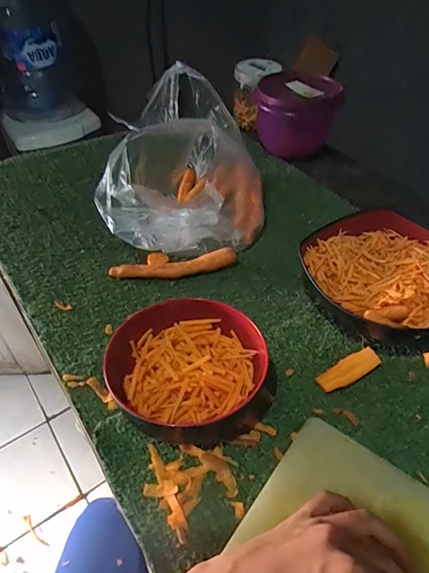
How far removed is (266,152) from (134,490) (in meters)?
0.61

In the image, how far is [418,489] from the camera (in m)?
0.34

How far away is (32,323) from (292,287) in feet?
1.04

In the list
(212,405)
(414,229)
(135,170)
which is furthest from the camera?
(135,170)

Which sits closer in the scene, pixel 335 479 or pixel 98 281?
pixel 335 479

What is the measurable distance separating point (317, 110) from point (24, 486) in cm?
139.0

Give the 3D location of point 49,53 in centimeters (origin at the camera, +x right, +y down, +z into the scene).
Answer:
(-44.0, -61.9, 107.8)

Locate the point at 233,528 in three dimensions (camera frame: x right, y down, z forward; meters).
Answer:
(0.015, 0.190, 0.319)

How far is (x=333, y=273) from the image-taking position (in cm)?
45.6

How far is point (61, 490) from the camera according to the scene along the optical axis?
131.0 centimetres

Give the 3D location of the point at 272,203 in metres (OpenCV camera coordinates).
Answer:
(0.094, -0.135, 0.658)

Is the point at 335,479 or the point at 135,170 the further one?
the point at 135,170

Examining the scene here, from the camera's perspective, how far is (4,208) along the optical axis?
0.62 metres

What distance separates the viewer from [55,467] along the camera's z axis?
136.0 centimetres

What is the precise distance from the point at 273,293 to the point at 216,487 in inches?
9.61

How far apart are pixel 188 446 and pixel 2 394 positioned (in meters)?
1.51

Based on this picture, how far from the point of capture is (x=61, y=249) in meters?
0.56

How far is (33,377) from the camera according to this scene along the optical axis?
5.352 feet

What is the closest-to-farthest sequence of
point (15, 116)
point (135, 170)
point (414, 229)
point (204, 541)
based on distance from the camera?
point (204, 541) < point (414, 229) < point (135, 170) < point (15, 116)

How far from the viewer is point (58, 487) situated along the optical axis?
51.83 inches

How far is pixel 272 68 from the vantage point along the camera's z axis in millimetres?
765

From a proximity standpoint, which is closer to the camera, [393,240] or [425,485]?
[425,485]

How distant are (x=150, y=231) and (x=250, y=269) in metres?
0.15
